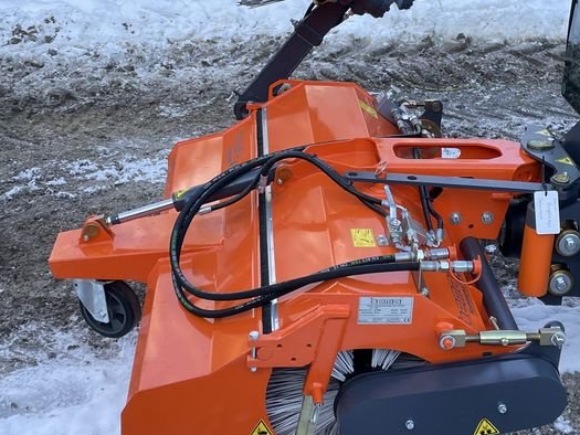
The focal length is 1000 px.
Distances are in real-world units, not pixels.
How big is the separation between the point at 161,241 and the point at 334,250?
26.4 inches

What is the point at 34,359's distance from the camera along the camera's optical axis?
3.47 m

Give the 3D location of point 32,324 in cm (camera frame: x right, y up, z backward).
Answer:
(-90, -37, -367)

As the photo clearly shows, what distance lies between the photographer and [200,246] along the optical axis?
2.91 m

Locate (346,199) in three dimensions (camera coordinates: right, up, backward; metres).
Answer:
(0.16, 0.05, -2.74)

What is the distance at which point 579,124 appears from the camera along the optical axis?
9.96ft

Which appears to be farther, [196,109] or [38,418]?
[196,109]

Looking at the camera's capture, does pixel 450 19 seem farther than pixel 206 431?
Yes

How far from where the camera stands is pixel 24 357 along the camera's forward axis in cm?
348

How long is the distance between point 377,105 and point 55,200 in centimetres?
187

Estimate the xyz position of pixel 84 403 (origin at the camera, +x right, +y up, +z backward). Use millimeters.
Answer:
(-625, -564, -3227)

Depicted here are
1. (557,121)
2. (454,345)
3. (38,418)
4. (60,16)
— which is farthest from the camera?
(60,16)

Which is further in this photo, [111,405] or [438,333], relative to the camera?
[111,405]

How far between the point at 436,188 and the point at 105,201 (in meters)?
2.09

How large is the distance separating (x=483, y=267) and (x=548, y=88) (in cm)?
322

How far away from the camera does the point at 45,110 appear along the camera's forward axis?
5574mm

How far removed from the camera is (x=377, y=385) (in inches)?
99.3

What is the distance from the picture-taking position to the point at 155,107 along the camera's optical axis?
559cm

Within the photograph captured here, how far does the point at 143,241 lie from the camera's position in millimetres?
3056

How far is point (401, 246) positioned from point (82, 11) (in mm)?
4546

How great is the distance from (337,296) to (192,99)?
3377 mm

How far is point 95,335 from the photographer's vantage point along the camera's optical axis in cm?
357

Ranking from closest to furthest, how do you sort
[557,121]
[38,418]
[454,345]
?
1. [454,345]
2. [38,418]
3. [557,121]
